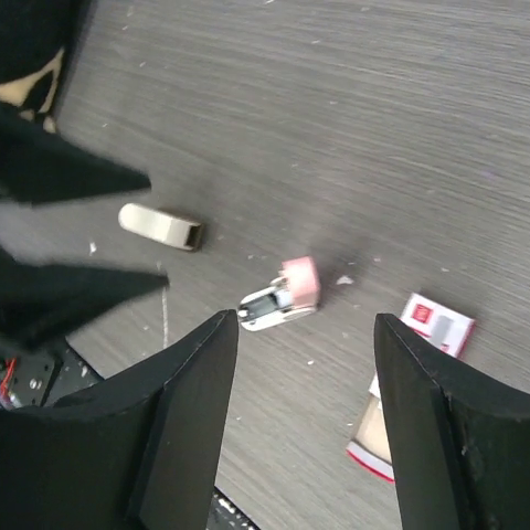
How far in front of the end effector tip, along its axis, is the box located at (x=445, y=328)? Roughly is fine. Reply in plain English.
6 cm or so.

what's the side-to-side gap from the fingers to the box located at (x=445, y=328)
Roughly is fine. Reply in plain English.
My estimate is 8 cm to the right.

